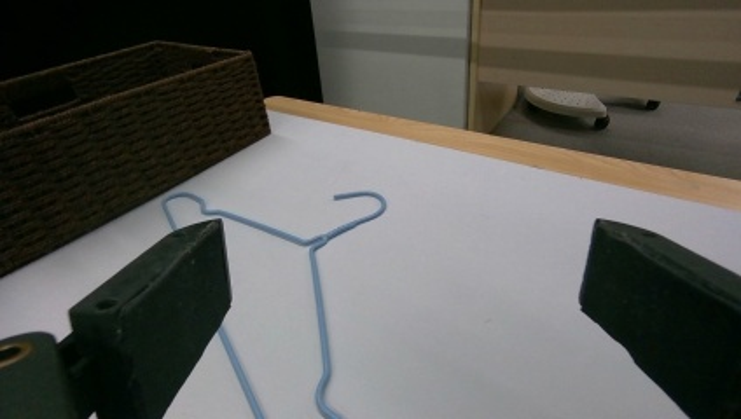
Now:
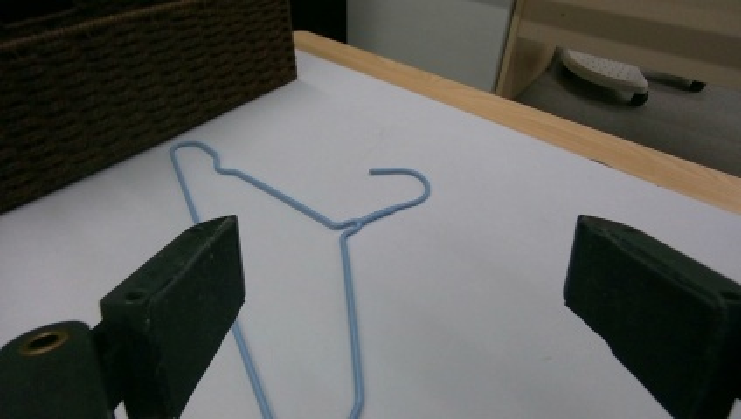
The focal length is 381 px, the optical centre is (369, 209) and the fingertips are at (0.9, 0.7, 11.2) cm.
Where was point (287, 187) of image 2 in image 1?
[263, 218]
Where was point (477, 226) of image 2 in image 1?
[428, 228]
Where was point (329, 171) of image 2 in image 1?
[299, 202]
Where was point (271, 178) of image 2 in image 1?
[250, 213]
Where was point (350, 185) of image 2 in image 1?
[317, 210]
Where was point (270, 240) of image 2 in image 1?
[249, 261]
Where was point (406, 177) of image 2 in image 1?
[365, 197]
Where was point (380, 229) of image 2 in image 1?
[343, 241]
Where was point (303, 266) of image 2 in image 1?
[277, 278]
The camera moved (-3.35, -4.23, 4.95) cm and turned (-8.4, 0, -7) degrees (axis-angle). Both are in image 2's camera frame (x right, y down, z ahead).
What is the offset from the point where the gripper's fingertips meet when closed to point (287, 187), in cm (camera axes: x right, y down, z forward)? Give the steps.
Same point in image 1: (263, 218)
Lens distortion: small
Corrected for the turn = (263, 218) rotated by (8.4, 0, 7) degrees = (265, 149)
Disparity in y = 149 − 187 = -38 px
Pixels from centre = 149 − 209 = -60 px
Depth = (focal length × move down − pixels from centre × move ahead) ÷ disparity = (381 × (-4.23) − (-60) × 4.95) ÷ (-38) = (-1611.63 − (-297)) ÷ (-38) = -1314.63 ÷ (-38) = 34.6 cm
Right of the camera = (x − centre x) × depth ÷ focal length = (287 − 369) × 34.6 ÷ 381 = -7.4 cm
Down from the camera = (y − centre y) × depth ÷ focal length = (187 − 209) × 34.6 ÷ 381 = -2.0 cm
From the fingertips = (right, down, depth) − fingertips = (-7.4, -2.0, 34.6) − (0.9, 0.7, 11.2) = (-8.3, -2.7, 23.4) cm
Would the fingertips close on that exact spot? no
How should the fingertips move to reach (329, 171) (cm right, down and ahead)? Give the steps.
Same point in image 1: (299, 202)
Lens distortion: small
Corrected for the turn = (299, 202) rotated by (8.4, 0, 7) degrees = (303, 137)
Disparity in y = 137 − 171 = -34 px
Pixels from centre = 137 − 209 = -72 px
Depth = (focal length × move down − pixels from centre × move ahead) ÷ disparity = (381 × (-4.23) − (-72) × 4.95) ÷ (-34) = (-1611.63 − (-356.4)) ÷ (-34) = -1255.23 ÷ (-34) = 36.9 cm
Right of the camera = (x − centre x) × depth ÷ focal length = (329 − 369) × 36.9 ÷ 381 = -3.9 cm
Down from the camera = (y − centre y) × depth ÷ focal length = (171 − 209) × 36.9 ÷ 381 = -3.7 cm
From the fingertips = (right, down, depth) − fingertips = (-3.9, -3.7, 36.9) − (0.9, 0.7, 11.2) = (-4.8, -4.4, 25.7) cm
Would the fingertips close on that exact spot? no
